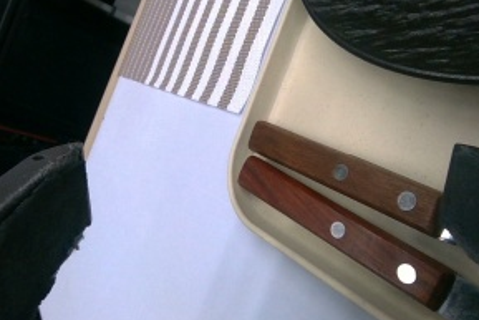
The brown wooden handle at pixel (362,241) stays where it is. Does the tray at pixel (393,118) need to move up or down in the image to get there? down
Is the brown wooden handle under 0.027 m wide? yes
